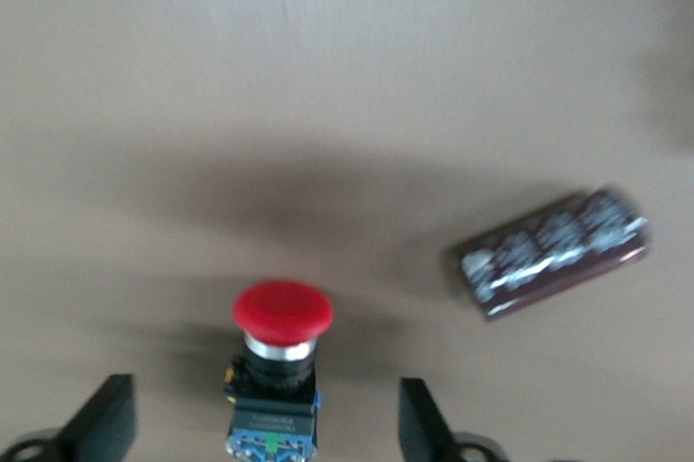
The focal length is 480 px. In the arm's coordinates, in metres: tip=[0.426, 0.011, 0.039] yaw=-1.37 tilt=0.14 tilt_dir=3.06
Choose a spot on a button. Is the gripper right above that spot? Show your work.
Button: at (277, 378)
Where the gripper would land: (275, 363)
Error right in the picture ≈ 0.001 m
Error up in the picture ≈ -0.007 m
Picture right, in the arm's axes = (cos(yaw), sin(yaw)) = (cos(-1.37), sin(-1.37)) = (0.199, -0.980)
Picture up, in the arm's axes = (-sin(yaw), cos(yaw)) = (0.980, 0.199)
Move = error right × picture right + error up × picture up = 0.001 × (0.199, -0.980) + (-0.007) × (0.980, 0.199) = (-0.007, -0.002) m
New position = tip + move = (0.426, 0.011) + (-0.007, -0.002) = (0.419, 0.009) m
Distance to move = √((-0.007)² + (-0.002)²) = 0.007 m
Lined up (within 0.02 m)? 0.007 < 0.02, so yes
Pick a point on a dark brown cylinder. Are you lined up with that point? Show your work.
Dark brown cylinder: at (552, 251)
Where the gripper would land: (275, 363)
Error right in the picture ≈ 0.099 m
Error up in the picture ≈ 0.044 m
Picture right, in the arm's axes = (cos(yaw), sin(yaw)) = (cos(-1.37), sin(-1.37)) = (0.199, -0.980)
Picture up, in the arm's axes = (-sin(yaw), cos(yaw)) = (0.980, 0.199)
Move = error right × picture right + error up × picture up = 0.099 × (0.199, -0.980) + 0.044 × (0.980, 0.199) = (0.063, -0.088) m
New position = tip + move = (0.426, 0.011) + (0.063, -0.088) = (0.489, -0.077) m
Distance to move = √(0.063² + (-0.088)²) = 0.108 m
Lined up (within 0.02 m)? 0.108 ≥ 0.02, so no
